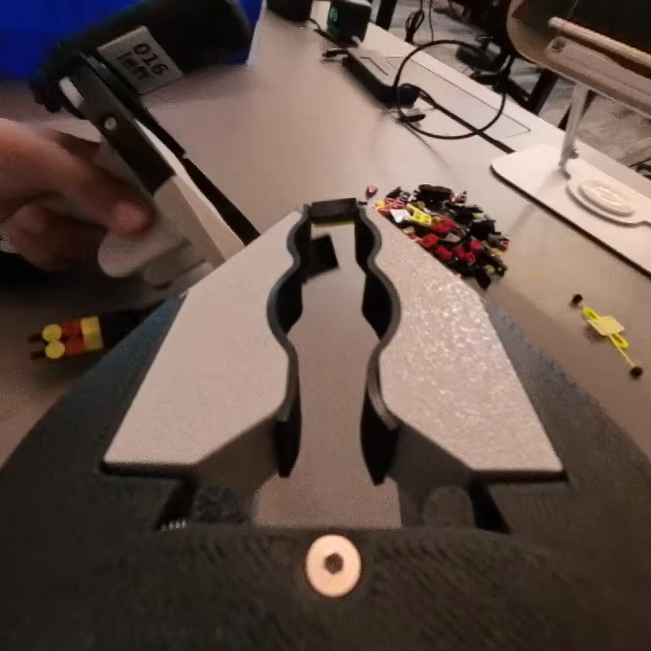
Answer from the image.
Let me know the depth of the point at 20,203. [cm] ~22.4 cm.
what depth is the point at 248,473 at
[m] ~0.074 m.
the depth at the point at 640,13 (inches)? ~13.1 in.
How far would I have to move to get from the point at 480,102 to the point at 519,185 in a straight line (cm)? ~24.1 cm.
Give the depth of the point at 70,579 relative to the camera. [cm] ~5.5 cm.
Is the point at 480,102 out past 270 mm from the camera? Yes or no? Yes.
